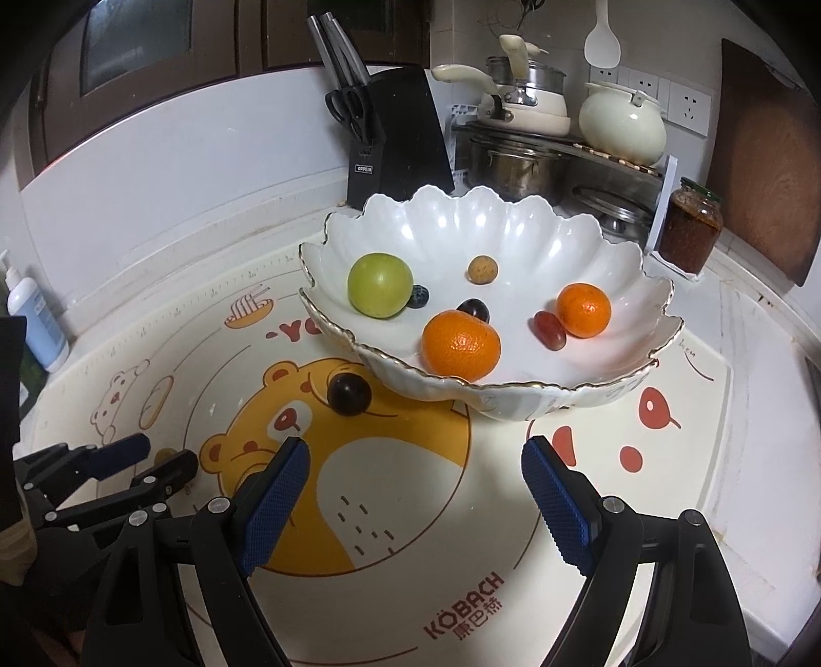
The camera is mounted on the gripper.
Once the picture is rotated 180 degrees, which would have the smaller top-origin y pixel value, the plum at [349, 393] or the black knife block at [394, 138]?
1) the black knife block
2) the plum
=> 2
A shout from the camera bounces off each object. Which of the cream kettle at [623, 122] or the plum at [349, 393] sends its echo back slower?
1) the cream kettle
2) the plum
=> 1
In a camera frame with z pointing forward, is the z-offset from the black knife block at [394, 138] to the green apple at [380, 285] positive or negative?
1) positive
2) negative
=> 2
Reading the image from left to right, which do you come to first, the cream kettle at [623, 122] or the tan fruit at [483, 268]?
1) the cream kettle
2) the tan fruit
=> 2
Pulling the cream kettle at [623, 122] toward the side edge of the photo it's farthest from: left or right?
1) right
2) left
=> 2
